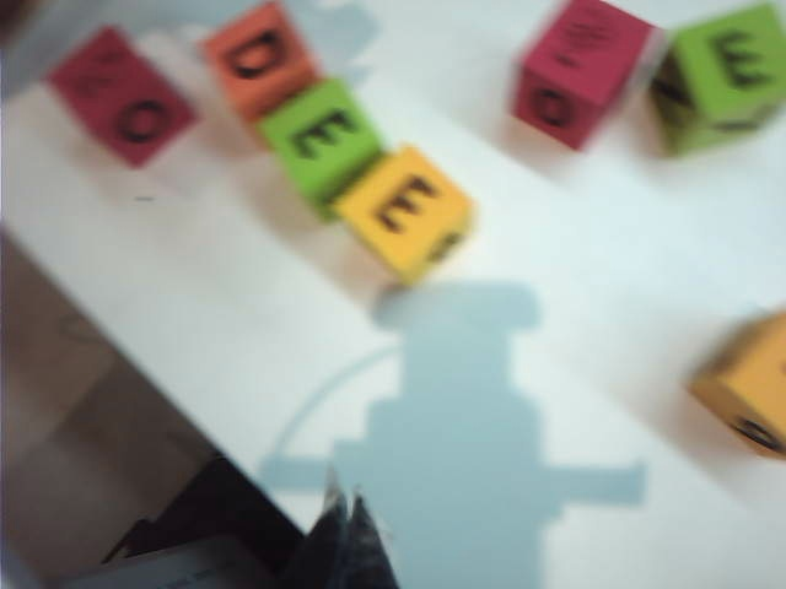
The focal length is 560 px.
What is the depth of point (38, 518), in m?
1.11
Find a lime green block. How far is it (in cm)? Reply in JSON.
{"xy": [321, 134], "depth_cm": 28.9}
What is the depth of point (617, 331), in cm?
29.5
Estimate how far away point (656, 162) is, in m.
0.31
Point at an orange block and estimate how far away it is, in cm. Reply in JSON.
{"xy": [260, 60], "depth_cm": 30.1}
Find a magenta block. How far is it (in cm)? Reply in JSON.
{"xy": [116, 92], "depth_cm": 31.2}
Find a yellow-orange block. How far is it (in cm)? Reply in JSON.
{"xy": [405, 209], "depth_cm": 27.3}
